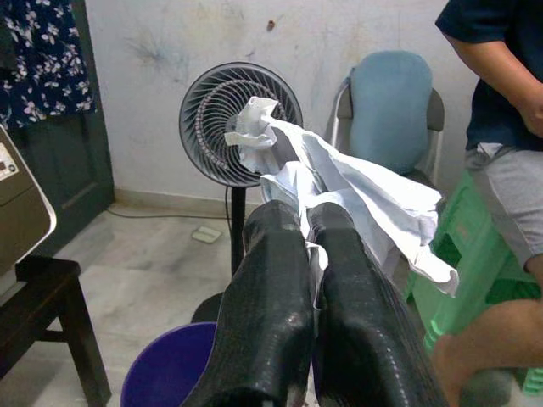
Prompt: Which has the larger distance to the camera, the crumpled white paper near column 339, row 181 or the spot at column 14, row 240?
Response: the spot at column 14, row 240

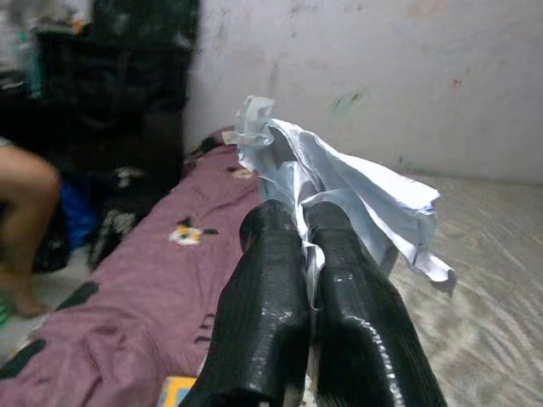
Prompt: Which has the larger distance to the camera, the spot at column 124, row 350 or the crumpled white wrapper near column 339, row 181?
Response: the spot at column 124, row 350

